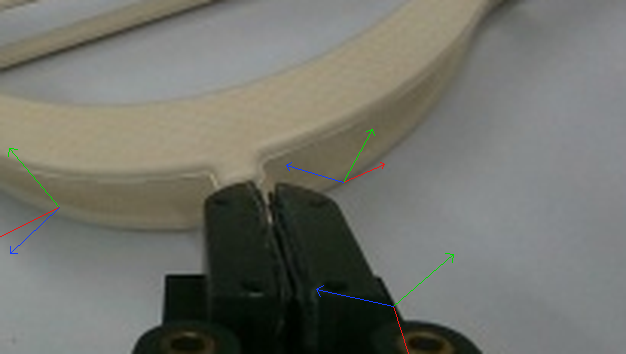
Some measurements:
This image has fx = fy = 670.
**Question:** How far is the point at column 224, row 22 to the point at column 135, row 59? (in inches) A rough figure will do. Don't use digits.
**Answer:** one inch

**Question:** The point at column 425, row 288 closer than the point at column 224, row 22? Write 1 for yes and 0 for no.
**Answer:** 1

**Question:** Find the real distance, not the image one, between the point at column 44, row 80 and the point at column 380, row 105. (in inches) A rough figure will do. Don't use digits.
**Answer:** four inches

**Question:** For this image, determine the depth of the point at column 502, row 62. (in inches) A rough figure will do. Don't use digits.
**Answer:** seven inches

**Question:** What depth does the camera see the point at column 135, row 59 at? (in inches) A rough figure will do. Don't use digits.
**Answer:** seven inches

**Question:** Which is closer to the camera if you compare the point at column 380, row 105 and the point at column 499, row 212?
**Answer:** the point at column 380, row 105

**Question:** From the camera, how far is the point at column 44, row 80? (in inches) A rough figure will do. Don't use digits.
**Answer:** seven inches

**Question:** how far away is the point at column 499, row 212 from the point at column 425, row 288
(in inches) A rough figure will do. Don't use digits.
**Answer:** one inch

